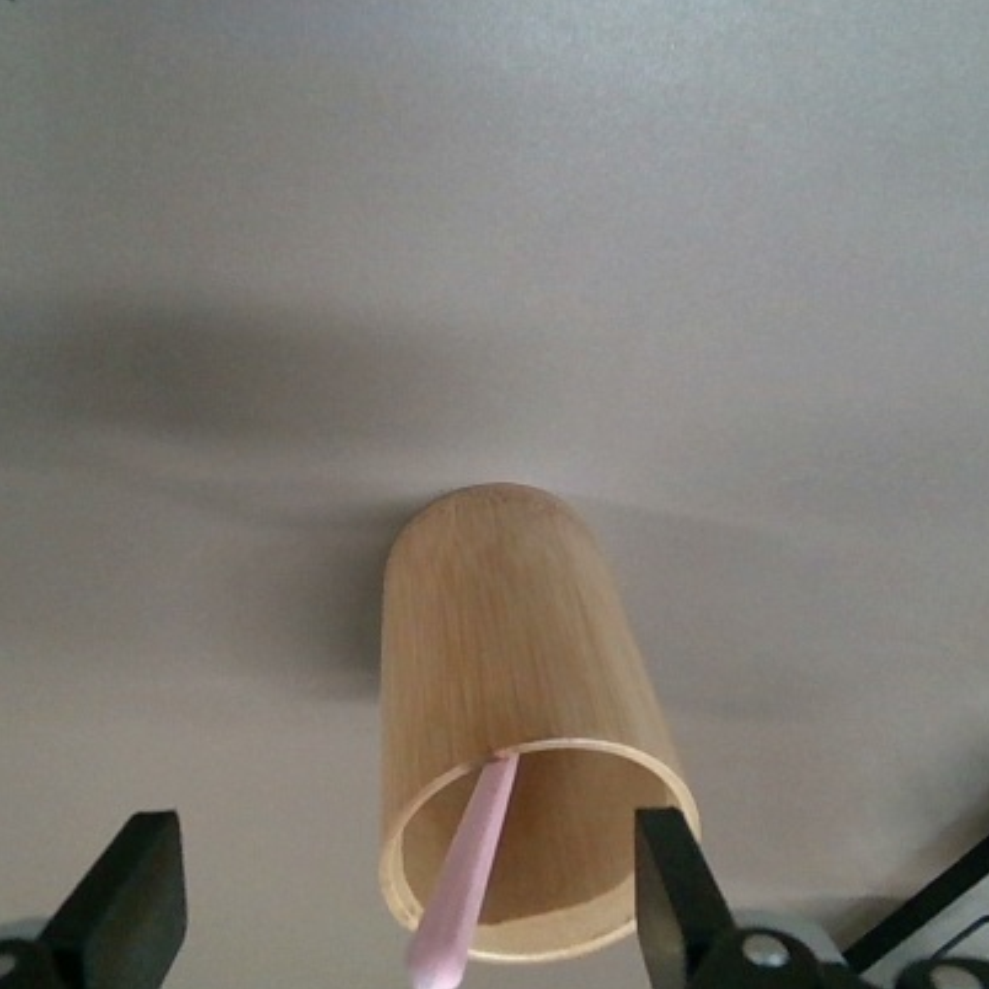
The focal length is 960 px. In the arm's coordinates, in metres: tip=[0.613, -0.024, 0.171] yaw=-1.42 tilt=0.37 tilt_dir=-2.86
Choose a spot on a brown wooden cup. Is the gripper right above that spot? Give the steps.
Brown wooden cup: pixel (508, 660)
Going straight down, the gripper lands at: (407, 433)
Gap right in the picture ≈ 0.025 m
Gap up in the picture ≈ -0.023 m
Picture right, in the arm's axes = (cos(yaw), sin(yaw)) = (cos(-1.42), sin(-1.42)) = (0.150, -0.989)
Picture up, in the arm's axes = (-sin(yaw), cos(yaw)) = (0.989, 0.150)
Move = gap right · picture right + gap up · picture up = 0.025 · (0.150, -0.989) + (-0.023) · (0.989, 0.150) = (-0.019, -0.028) m
New position = tip + move = (0.613, -0.024) + (-0.019, -0.028) = (0.594, -0.052) m
Length of the move = √((-0.019)² + (-0.028)²) = 0.034 m
Lined up (within 0.02 m)? 0.034 ≥ 0.02, so no
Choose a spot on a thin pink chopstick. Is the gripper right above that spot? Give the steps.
Thin pink chopstick: pixel (461, 881)
Going straight down, the gripper lands at: (407, 433)
Gap right in the picture ≈ 0.008 m
Gap up in the picture ≈ 0.001 m
Picture right, in the arm's axes = (cos(yaw), sin(yaw)) = (cos(-1.42), sin(-1.42)) = (0.150, -0.989)
Picture up, in the arm's axes = (-sin(yaw), cos(yaw)) = (0.989, 0.150)
Move = gap right · picture right + gap up · picture up = 0.008 · (0.150, -0.989) + 0.001 · (0.989, 0.150) = (0.002, -0.008) m
New position = tip + move = (0.613, -0.024) + (0.002, -0.008) = (0.615, -0.032) m
Length of the move = √(0.002² + (-0.008)²) = 0.008 m
Lined up (within 0.02 m)? 0.008 < 0.02, so yes
